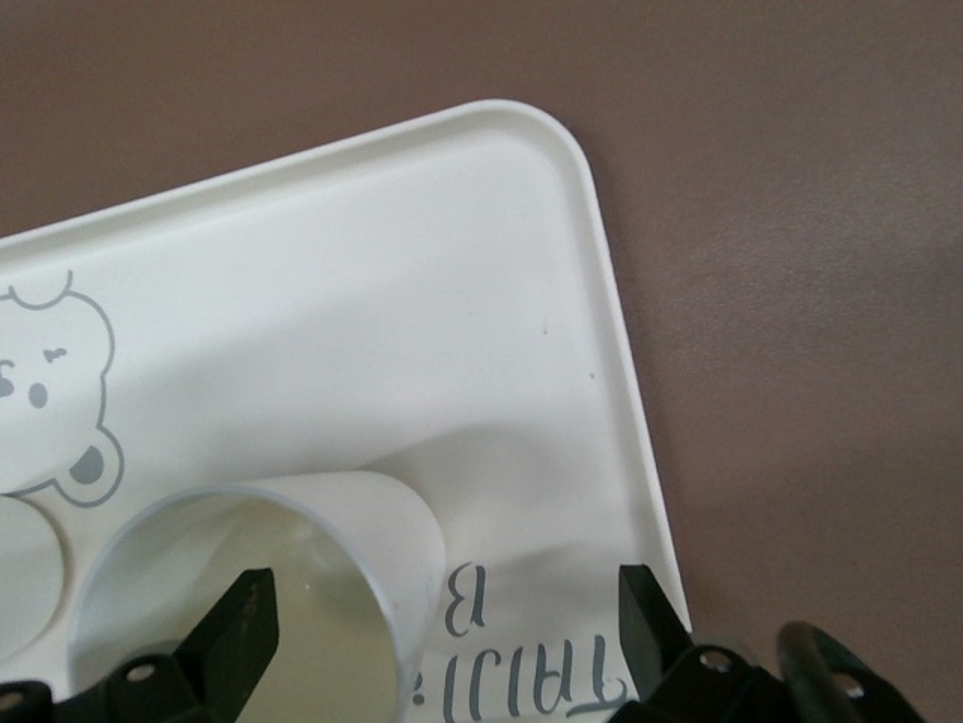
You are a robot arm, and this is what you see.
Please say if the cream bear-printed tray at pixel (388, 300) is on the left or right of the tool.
Left.
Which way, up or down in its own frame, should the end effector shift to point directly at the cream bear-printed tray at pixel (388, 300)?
Up.
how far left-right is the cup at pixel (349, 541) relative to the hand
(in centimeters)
Left: 2.1 cm.
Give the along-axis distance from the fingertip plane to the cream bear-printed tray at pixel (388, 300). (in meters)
0.048 m.
